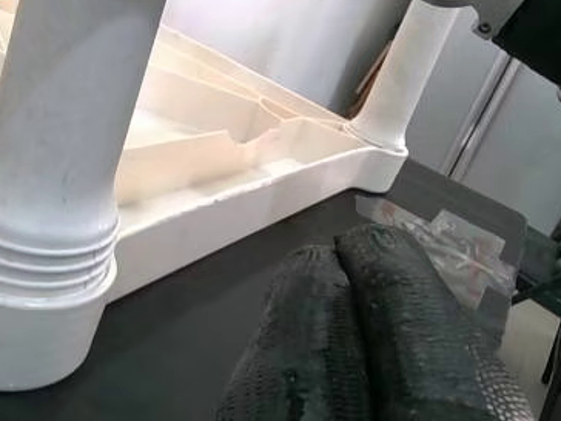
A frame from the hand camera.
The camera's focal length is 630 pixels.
Tell me the distance from the viewpoint to the surface at (144, 309).
Answer: 28.5 cm
The surface at (176, 67) and the surface at (34, 110): which one is nearer to the camera?
Answer: The surface at (34, 110)
please estimate depth for the surface at (34, 45)
Answer: 18.2 cm
Compute the depth of the surface at (54, 344) in camera coordinates.
Answer: 21.6 cm
Depth to the surface at (10, 341), please.
Answer: 20.6 cm
Is the surface at (139, 60) at less than 10 cm from the camera?
Answer: No
